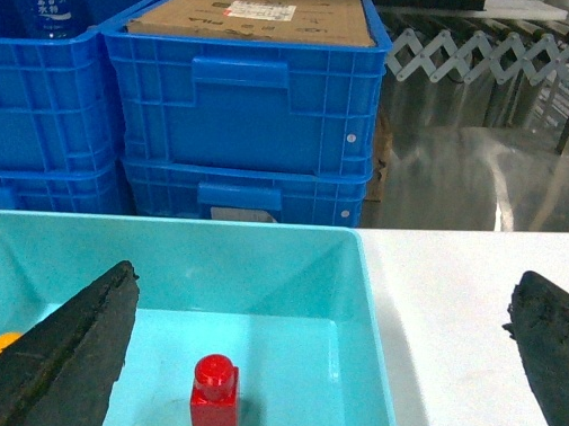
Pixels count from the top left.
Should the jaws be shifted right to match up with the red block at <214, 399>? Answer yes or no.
No
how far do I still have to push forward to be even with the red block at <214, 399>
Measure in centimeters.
10.6
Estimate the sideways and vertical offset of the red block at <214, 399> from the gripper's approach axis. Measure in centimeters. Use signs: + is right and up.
-5.6, -20.5
